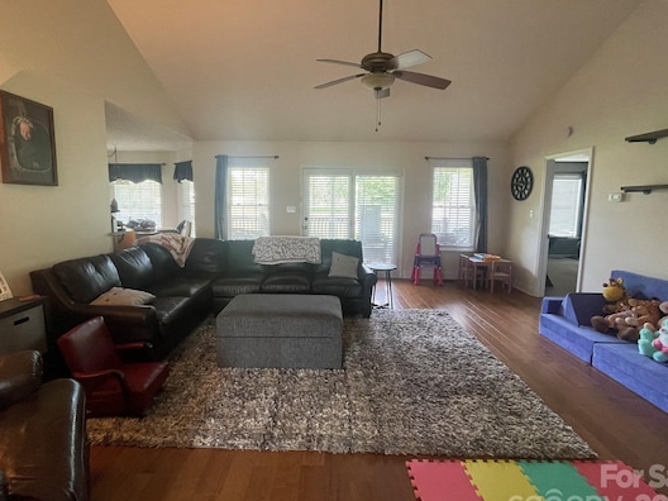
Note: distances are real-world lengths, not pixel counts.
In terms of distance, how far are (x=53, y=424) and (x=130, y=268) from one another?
2386mm

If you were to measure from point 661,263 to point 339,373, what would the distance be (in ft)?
10.8

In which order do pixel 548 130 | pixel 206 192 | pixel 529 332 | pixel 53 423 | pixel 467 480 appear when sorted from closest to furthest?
pixel 53 423
pixel 467 480
pixel 529 332
pixel 548 130
pixel 206 192

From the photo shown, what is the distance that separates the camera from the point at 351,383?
8.76 feet

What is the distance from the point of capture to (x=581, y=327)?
3.45 meters

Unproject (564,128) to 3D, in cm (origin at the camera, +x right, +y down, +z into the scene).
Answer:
(318, -170, 460)

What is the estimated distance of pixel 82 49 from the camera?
3.12m

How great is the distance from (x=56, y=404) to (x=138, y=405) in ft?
2.41

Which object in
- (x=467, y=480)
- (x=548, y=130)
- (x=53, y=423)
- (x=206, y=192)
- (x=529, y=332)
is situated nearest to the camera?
(x=53, y=423)

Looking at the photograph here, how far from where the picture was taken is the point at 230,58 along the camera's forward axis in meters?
4.05

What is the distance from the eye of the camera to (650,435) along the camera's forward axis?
7.27 feet

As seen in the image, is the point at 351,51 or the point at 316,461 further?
the point at 351,51

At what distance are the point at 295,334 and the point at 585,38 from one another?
4588 mm

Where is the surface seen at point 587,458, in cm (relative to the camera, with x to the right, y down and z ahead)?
(145, 119, 201)

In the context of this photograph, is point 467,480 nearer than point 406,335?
Yes

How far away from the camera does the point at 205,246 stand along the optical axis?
15.4 feet

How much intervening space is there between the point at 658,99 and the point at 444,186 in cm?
311

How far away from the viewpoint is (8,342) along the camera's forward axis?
2.11 m

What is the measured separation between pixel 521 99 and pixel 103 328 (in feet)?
19.0

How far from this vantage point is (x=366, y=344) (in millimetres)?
3376

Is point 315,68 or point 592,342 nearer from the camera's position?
point 592,342

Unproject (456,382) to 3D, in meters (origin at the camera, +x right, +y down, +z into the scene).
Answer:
(0.97, 1.04, 2.72)

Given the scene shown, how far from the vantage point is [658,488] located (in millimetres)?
1821
